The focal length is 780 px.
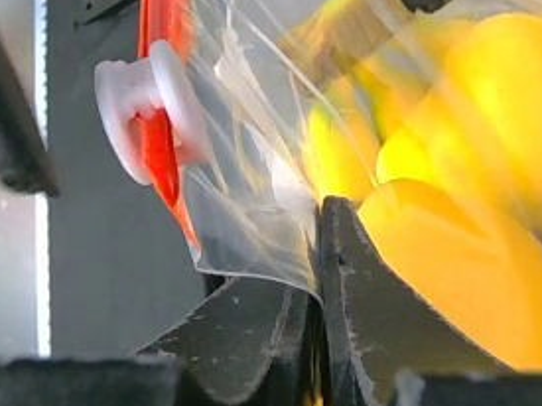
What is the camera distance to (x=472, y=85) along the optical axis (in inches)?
7.78

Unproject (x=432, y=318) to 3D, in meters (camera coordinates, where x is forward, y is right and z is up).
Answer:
(0.090, 0.019, -0.013)

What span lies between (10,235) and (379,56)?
398 millimetres

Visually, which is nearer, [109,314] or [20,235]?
[109,314]

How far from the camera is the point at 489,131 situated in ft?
0.64

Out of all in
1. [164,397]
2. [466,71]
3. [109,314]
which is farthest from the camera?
[109,314]

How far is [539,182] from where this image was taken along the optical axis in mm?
197

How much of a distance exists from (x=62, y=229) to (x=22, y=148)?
417 millimetres

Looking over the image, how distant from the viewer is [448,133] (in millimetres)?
187

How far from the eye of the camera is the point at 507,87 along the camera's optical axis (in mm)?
199

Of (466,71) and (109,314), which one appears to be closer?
(466,71)

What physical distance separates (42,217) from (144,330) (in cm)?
12.1

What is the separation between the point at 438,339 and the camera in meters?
0.08

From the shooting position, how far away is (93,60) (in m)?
0.51

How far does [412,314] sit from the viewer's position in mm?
91

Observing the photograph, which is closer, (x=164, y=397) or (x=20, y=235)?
(x=164, y=397)

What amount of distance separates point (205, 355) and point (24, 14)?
0.55 meters

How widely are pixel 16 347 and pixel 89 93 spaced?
16.2cm

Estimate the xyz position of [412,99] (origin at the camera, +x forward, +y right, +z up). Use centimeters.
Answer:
(18.6, 3.5, 2.5)

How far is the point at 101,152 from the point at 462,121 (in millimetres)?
331

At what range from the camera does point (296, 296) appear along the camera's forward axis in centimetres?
9.8

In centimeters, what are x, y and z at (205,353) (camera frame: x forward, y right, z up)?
(8.1, -0.6, -1.5)

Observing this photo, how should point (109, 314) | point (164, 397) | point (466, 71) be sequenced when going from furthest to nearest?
point (109, 314)
point (466, 71)
point (164, 397)
